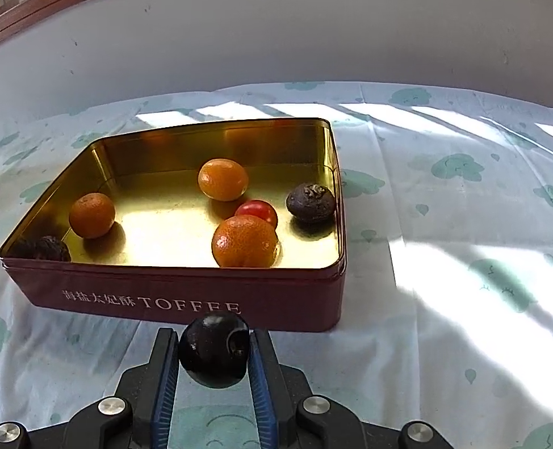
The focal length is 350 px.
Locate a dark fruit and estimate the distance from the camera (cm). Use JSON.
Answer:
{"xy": [215, 347], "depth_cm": 10.5}

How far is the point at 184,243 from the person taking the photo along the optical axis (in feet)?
0.842

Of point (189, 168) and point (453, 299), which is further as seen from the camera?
point (189, 168)

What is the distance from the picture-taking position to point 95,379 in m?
0.170

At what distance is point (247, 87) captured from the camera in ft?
1.658

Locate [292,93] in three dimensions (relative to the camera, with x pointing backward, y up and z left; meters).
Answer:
(-0.469, 0.183, -0.027)

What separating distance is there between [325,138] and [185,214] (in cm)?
13.5

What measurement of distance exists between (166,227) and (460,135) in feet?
1.099

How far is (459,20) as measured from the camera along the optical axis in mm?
485

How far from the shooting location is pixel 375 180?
11.77 inches

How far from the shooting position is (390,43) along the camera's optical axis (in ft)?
1.789

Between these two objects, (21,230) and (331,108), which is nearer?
(21,230)

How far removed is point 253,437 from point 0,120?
106.0 centimetres

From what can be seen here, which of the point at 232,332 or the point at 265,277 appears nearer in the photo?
the point at 232,332

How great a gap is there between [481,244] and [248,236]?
0.175 metres

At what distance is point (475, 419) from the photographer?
13.9 cm

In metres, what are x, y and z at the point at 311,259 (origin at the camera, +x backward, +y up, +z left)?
(-0.234, -0.023, -0.024)

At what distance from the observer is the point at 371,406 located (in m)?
0.154
